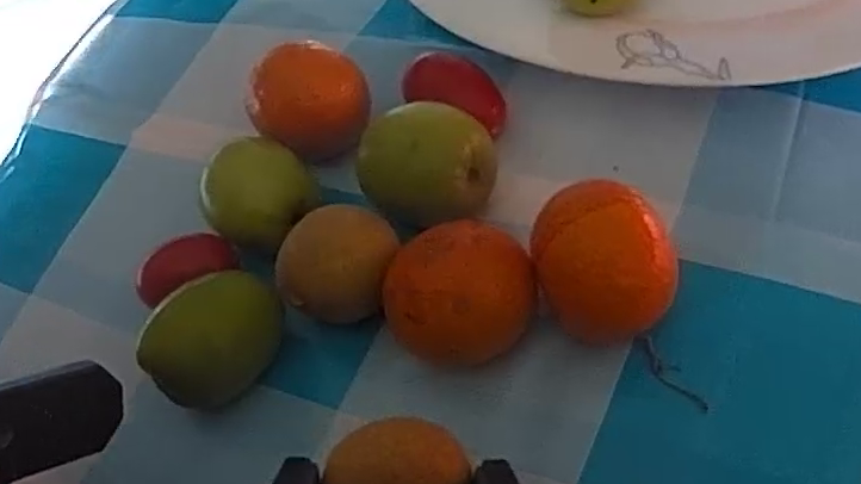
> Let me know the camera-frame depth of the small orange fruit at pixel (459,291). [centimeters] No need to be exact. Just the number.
18
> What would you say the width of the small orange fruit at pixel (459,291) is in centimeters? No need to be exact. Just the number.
3
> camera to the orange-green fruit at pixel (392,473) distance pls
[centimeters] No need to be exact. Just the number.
13
